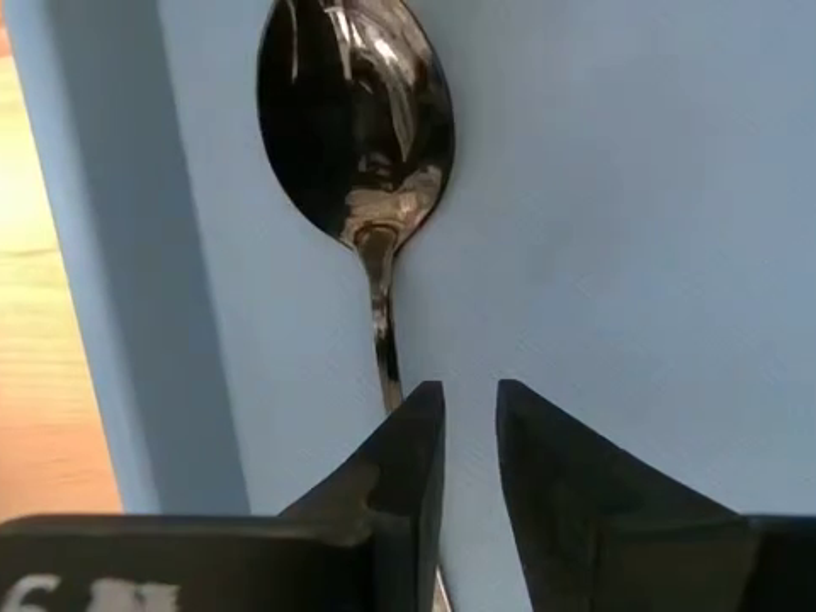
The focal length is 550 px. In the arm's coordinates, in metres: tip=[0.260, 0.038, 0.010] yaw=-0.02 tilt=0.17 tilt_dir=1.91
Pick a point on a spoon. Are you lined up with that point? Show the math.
Spoon: at (356, 101)
Going straight down, the gripper lands at: (459, 362)
Gap right in the image ≈ -0.023 m
Gap up in the image ≈ 0.063 m
Image right, in the arm's axes = (cos(yaw), sin(yaw)) = (cos(-0.02), sin(-0.02)) = (1.000, -0.020)
Image up, in the arm's axes = (-sin(yaw), cos(yaw)) = (0.020, 1.000)
Move = gap right * image right + gap up * image up = -0.023 * (1.000, -0.020) + 0.063 * (0.020, 1.000) = (-0.022, 0.063) m
New position = tip + move = (0.260, 0.038) + (-0.022, 0.063) = (0.238, 0.101) m
Length of the move = sqrt((-0.022)^2 + 0.063^2) = 0.067 m
Lined up (within 0.02 m)? 0.067 >= 0.02, so no
